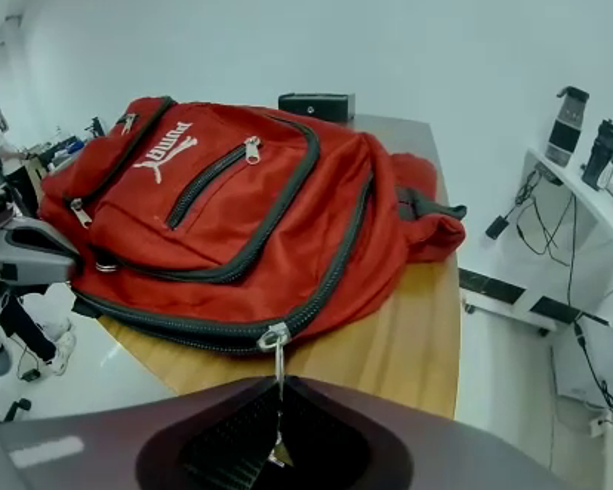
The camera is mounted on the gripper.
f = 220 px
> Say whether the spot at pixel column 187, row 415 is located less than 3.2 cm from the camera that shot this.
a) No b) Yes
a
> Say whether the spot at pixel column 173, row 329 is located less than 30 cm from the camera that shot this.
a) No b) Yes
b
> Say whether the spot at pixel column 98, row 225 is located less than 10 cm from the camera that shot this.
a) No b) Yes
a
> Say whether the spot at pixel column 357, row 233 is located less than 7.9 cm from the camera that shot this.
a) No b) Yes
a
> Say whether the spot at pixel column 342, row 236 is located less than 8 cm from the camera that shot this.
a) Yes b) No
b
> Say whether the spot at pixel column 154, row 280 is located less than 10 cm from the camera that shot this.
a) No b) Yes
a
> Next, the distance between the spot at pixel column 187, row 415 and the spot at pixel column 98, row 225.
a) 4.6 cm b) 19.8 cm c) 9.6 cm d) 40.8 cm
b
